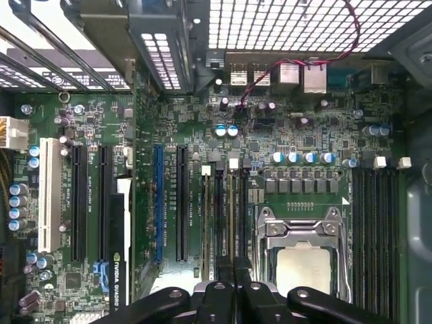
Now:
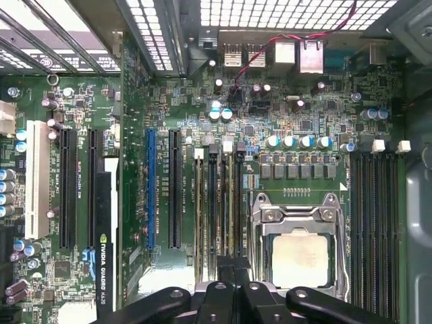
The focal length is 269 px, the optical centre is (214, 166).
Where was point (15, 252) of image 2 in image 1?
[28, 265]
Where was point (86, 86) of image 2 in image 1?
[96, 103]
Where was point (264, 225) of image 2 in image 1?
[268, 238]
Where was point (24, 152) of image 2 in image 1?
[37, 167]
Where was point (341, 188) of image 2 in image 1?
[344, 202]
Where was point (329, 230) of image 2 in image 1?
[331, 243]
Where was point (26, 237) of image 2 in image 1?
[39, 251]
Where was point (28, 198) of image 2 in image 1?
[41, 213]
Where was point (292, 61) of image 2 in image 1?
[296, 82]
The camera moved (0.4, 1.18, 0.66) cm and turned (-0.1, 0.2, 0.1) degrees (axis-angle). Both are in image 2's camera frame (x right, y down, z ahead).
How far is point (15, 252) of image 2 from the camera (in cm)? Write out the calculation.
Same point in image 1: (28, 265)
Lens distortion: small
Without the rotation = (28, 265) rotated by (0.1, -0.2, -0.1) degrees = (27, 265)
Parallax in y = 265 - 252 = 13 px
Pixels from centre = 265 - 166 = 99 px
Depth = (focal length × move down - pixels from centre × move ahead) / parallax = (269 × 1.18 - 99 × 0.66) / 13 = (317.42 - 65.34) / 13 = 252.08 / 13 = 19.4 cm
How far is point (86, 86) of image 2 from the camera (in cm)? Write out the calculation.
Same point in image 1: (96, 103)
Lens distortion: small
Without the rotation = (96, 103) rotated by (0.1, -0.2, -0.1) degrees = (95, 103)
Parallax in y = 103 - 86 = 17 px
Pixels from centre = 103 - 166 = -63 px
Depth = (focal length × move down - pixels from centre × move ahead) / parallax = (269 × 1.18 - (-63) × 0.66) / 17 = (317.42 - (-41.58)) / 17 = 359 / 17 = 21.1 cm
